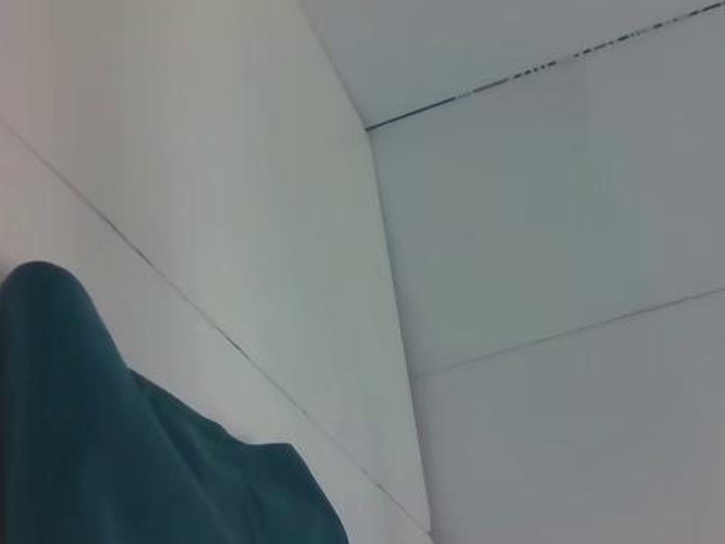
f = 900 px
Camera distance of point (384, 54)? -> The camera is 45.4 inches from point (384, 54).
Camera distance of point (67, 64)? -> The camera is 18.7 inches from point (67, 64).
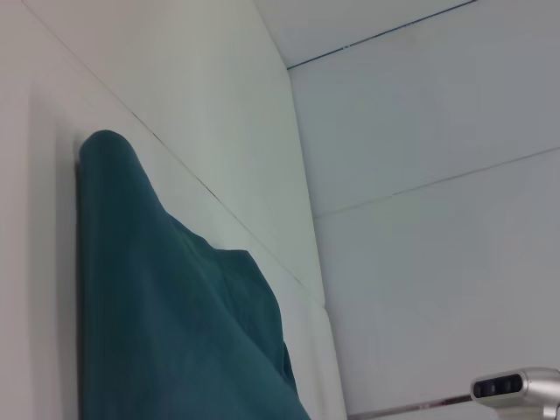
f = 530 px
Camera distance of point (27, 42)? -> The camera is 13.3 inches from point (27, 42).
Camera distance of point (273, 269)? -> The camera is 27.9 inches from point (273, 269).
